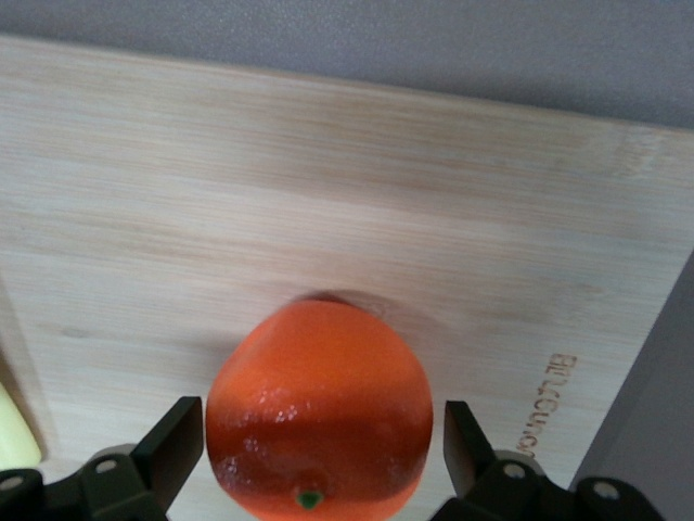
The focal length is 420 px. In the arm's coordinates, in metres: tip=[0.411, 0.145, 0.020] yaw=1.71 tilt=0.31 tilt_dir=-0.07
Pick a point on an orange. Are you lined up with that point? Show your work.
Orange: at (319, 417)
Going straight down, the gripper lands at: (328, 398)
Error right in the picture ≈ 0.004 m
Error up in the picture ≈ 0.038 m (as if seen from straight overhead; perspective puts the point's pixel below the landing spot)
Picture right, in the arm's axes = (cos(yaw), sin(yaw)) = (cos(1.71), sin(1.71)) = (-0.139, 0.990)
Picture up, in the arm's axes = (-sin(yaw), cos(yaw)) = (-0.990, -0.139)
Move = error right × picture right + error up × picture up = 0.004 × (-0.139, 0.990) + 0.038 × (-0.990, -0.139) = (-0.038, -0.001) m
New position = tip + move = (0.411, 0.145) + (-0.038, -0.001) = (0.373, 0.144) m
Length of the move = √((-0.038)² + (-0.001)²) = 0.038 m
Lined up (within 0.02 m)? 0.038 ≥ 0.02, so no
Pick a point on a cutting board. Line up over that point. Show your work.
Cutting board: at (181, 198)
Going straight down, the gripper lands at: (328, 398)
Error right in the picture ≈ -0.047 m
Error up in the picture ≈ 0.087 m
Picture right, in the arm's axes = (cos(yaw), sin(yaw)) = (cos(1.71), sin(1.71)) = (-0.139, 0.990)
Picture up, in the arm's axes = (-sin(yaw), cos(yaw)) = (-0.990, -0.139)
Move = error right × picture right + error up × picture up = -0.047 × (-0.139, 0.990) + 0.087 × (-0.990, -0.139) = (-0.080, -0.059) m
New position = tip + move = (0.411, 0.145) + (-0.080, -0.059) = (0.331, 0.086) m
Length of the move = √((-0.080)² + (-0.059)²) = 0.099 m
Lined up already (within 0.02 m)? 0.099 ≥ 0.02, so no
